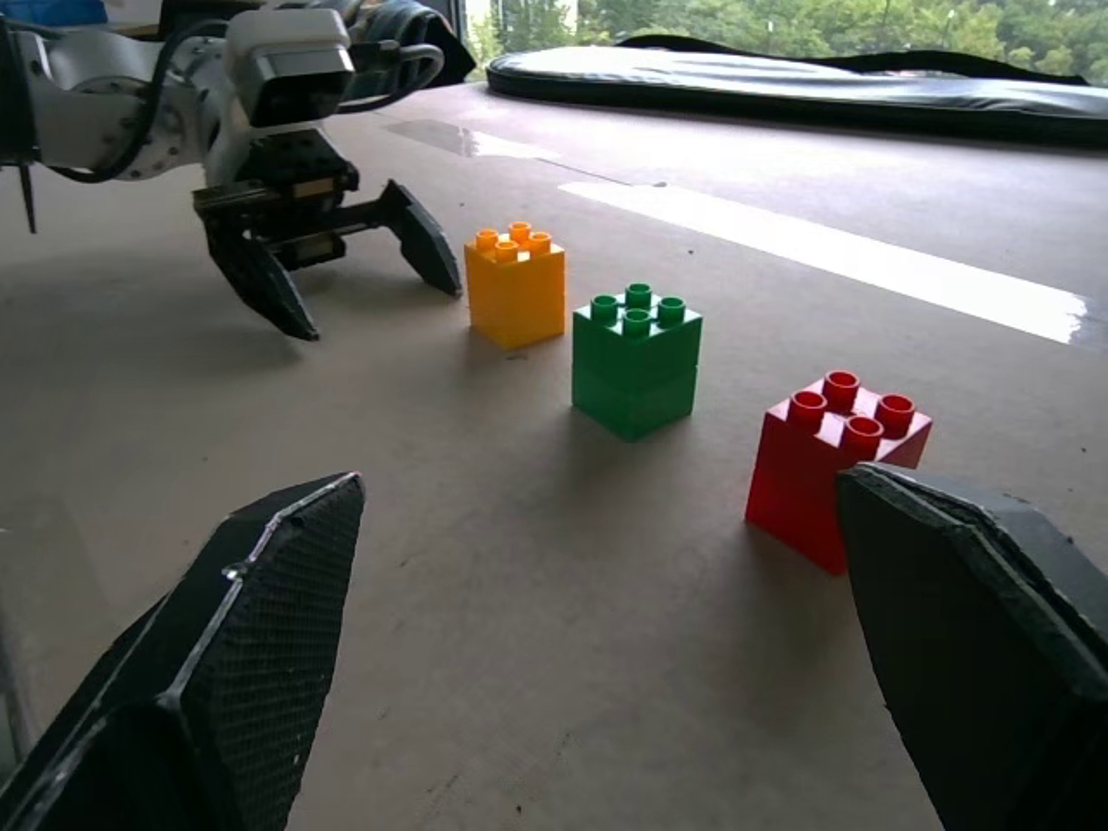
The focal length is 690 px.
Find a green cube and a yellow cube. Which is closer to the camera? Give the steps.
Green cube: at (636, 362), depth ≈ 21.7 cm
Yellow cube: at (515, 288), depth ≈ 27.7 cm
Comparison: 21.7 < 27.7
Closer: green cube
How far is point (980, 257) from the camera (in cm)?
35.9
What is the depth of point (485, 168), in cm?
52.0
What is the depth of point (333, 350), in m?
0.297
